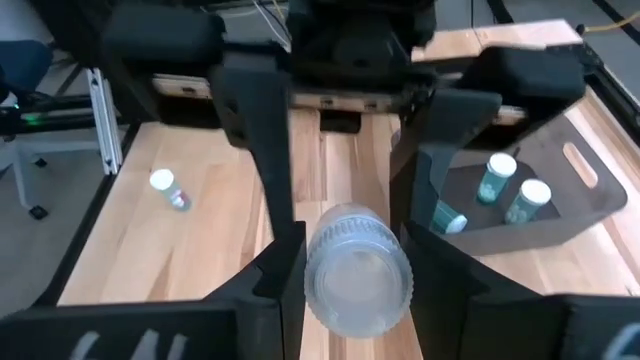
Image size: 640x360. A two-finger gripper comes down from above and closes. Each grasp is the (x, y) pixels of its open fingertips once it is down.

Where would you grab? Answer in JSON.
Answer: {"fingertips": [[156, 203], [188, 180]]}

